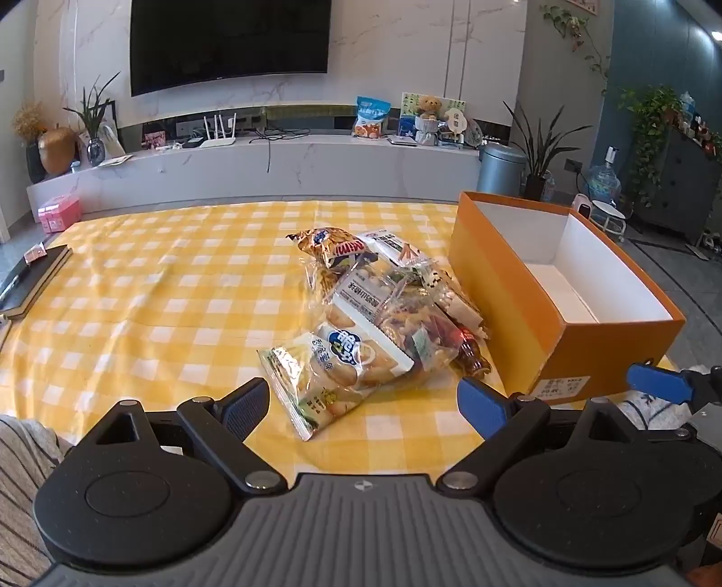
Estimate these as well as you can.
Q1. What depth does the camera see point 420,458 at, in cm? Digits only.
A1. 25.9

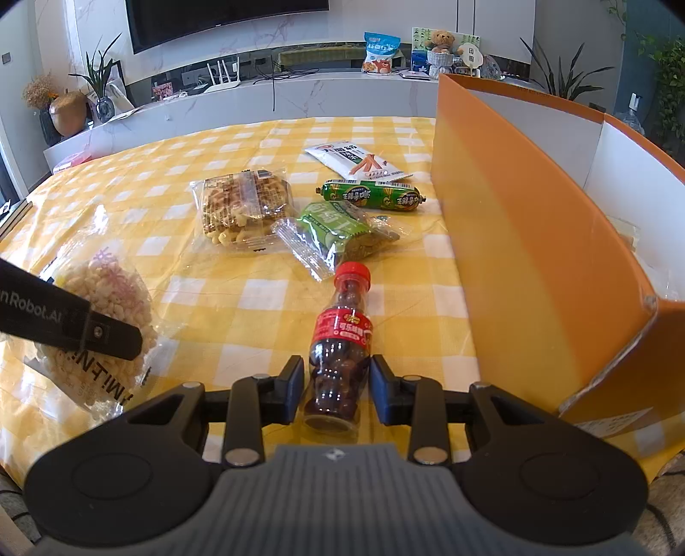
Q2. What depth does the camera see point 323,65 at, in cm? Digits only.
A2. 147.4

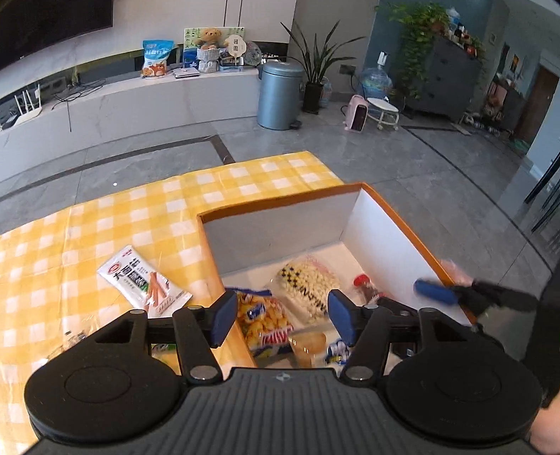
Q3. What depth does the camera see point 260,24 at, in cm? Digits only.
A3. 137.4

